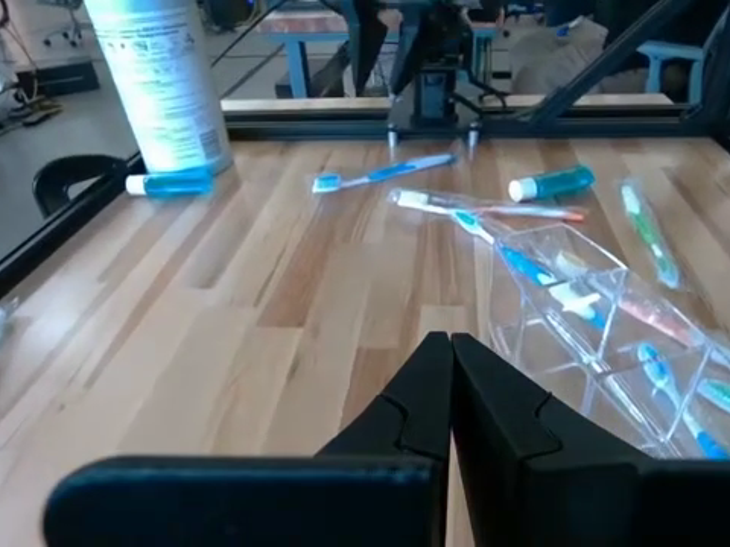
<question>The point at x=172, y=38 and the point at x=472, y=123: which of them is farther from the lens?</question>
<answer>The point at x=472, y=123</answer>
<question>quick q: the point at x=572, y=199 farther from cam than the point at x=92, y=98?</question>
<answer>No</answer>
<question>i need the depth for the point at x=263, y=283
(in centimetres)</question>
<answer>43.7 cm</answer>
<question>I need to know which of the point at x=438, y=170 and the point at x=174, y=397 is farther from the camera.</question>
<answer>The point at x=438, y=170</answer>
